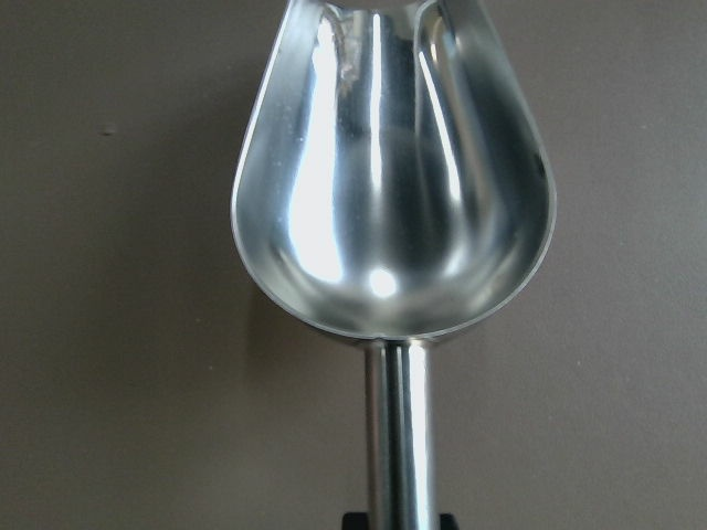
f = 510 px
The depth of the spot at column 634, row 504 is 19.7 cm.
The camera is separated from the spot at column 361, row 208 by 15.2 cm.
The spot at column 43, row 260 lies at roughly 22.1 cm from the camera.
